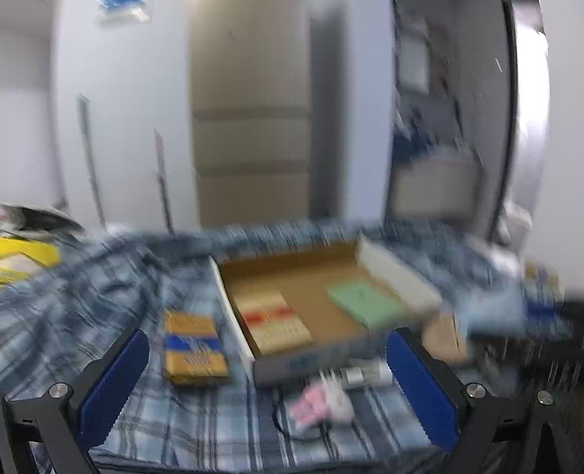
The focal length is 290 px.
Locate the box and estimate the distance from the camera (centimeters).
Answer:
(315,358), 24.6 centimeters

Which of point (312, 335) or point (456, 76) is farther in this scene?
point (456, 76)

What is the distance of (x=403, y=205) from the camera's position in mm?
1644

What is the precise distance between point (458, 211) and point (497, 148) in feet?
1.935

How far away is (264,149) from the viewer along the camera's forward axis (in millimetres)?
1223

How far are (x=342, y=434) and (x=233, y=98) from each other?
1205 mm

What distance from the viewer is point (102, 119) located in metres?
1.340

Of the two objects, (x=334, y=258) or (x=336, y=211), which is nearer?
(x=334, y=258)

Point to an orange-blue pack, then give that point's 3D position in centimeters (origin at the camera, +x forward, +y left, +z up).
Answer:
(194, 347), at (25.1, 9.3, -10.7)

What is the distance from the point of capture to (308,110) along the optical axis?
3.944ft

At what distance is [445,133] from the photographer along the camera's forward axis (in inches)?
77.59

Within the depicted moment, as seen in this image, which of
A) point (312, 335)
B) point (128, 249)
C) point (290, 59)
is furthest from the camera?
point (290, 59)

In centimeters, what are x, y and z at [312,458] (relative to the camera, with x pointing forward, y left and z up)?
(17.2, -2.0, -17.1)

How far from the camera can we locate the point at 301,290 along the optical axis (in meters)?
0.388

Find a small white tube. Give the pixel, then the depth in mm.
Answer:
[366,373], 247 mm

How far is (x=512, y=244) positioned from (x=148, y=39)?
3086 mm

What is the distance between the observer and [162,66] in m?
1.325

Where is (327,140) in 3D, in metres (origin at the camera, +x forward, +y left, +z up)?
(1.678, -0.221, 0.590)

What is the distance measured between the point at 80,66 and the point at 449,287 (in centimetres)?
203.8

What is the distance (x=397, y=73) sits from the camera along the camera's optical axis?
1.674 m

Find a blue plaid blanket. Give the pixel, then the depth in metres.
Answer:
(36, 314), 0.224 metres
